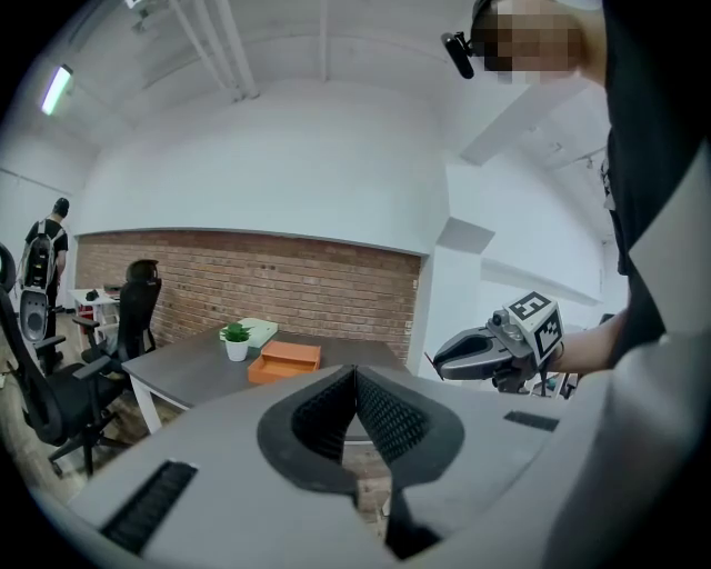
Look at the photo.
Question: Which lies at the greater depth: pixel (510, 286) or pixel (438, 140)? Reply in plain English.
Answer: Pixel (510, 286) is further away.

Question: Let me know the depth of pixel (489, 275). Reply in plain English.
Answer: Depth: 128.0 cm.

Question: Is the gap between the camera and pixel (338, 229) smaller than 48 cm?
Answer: No.

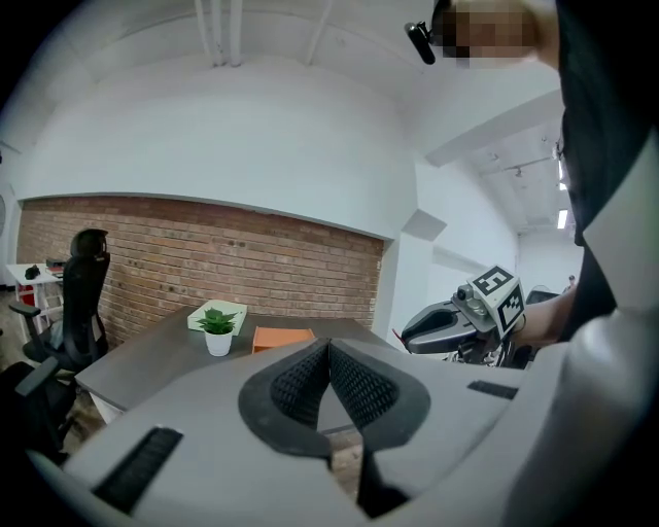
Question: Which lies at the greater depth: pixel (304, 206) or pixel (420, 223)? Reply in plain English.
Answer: Pixel (420, 223) is further away.

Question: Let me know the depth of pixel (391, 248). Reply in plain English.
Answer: Depth: 121.0 cm.

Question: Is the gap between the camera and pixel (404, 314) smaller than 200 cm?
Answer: Yes.

